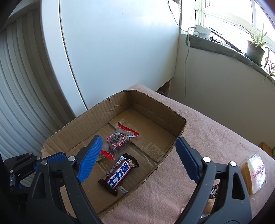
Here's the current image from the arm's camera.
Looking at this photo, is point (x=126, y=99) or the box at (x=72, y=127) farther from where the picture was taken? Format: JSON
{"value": "point (x=126, y=99)"}
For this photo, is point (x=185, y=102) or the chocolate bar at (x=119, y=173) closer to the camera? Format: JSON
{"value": "chocolate bar at (x=119, y=173)"}
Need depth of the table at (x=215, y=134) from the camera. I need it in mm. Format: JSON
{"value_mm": 218}
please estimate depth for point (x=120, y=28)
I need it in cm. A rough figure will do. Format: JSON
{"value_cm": 23}
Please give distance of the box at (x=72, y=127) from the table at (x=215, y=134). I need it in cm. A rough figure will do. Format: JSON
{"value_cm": 34}
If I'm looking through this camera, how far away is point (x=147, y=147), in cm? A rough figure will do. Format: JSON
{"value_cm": 21}
